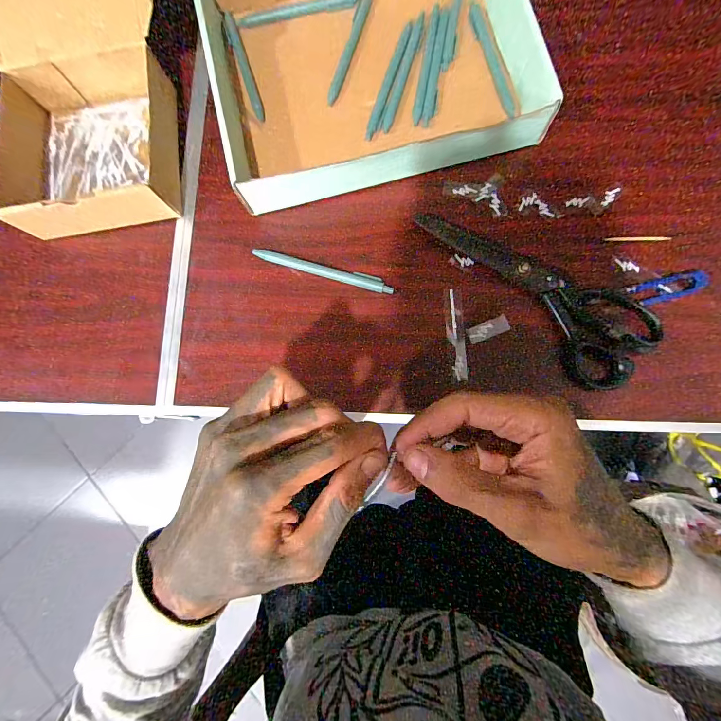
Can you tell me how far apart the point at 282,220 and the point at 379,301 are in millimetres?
130

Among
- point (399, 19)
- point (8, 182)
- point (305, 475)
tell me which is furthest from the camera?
point (399, 19)

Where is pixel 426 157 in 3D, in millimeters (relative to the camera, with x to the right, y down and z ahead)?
(63, -194, 342)

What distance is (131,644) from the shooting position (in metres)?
0.203

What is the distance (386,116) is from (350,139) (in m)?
0.045

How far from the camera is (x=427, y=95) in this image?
1.215 ft

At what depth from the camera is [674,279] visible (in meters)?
0.327

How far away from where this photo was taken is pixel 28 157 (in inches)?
14.40

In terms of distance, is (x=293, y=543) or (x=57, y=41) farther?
(x=57, y=41)

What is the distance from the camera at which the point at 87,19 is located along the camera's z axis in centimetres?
34.7

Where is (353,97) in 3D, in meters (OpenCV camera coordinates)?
(-0.007, -0.278, 0.378)

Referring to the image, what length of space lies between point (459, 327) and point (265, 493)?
0.248 metres

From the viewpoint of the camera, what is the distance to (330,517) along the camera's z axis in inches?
7.21

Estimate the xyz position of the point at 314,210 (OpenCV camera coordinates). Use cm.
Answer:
(-4.7, -15.2, 36.3)

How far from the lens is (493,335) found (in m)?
0.337

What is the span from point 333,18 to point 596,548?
0.528m

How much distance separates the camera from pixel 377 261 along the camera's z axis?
358 mm

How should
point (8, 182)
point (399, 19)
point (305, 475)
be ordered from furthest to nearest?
point (399, 19) → point (8, 182) → point (305, 475)

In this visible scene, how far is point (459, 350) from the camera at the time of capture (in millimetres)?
342

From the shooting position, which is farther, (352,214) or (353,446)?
(352,214)

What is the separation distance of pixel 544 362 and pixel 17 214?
0.491 m

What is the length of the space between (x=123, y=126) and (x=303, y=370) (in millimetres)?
336
